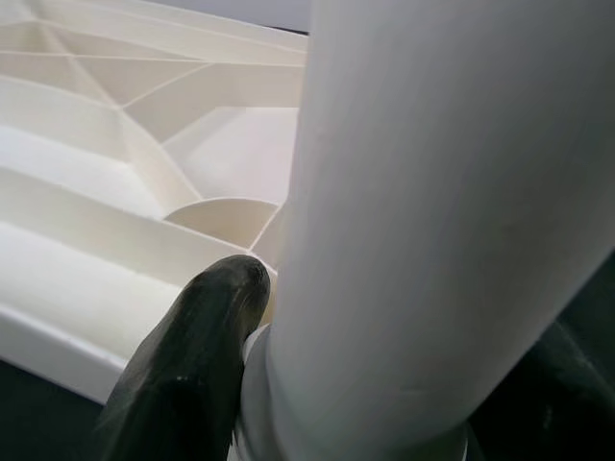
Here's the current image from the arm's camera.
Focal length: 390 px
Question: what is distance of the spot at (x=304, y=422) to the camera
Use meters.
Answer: 0.059 meters

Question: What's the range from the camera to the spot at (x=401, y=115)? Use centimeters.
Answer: 4.3 centimeters

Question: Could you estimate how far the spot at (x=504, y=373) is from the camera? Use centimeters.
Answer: 5.8 centimeters

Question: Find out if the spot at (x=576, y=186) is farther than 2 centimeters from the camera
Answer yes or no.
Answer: Yes

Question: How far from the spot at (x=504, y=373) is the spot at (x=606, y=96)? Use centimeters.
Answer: 4.0 centimeters

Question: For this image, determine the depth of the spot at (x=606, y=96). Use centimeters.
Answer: 3.9 centimeters

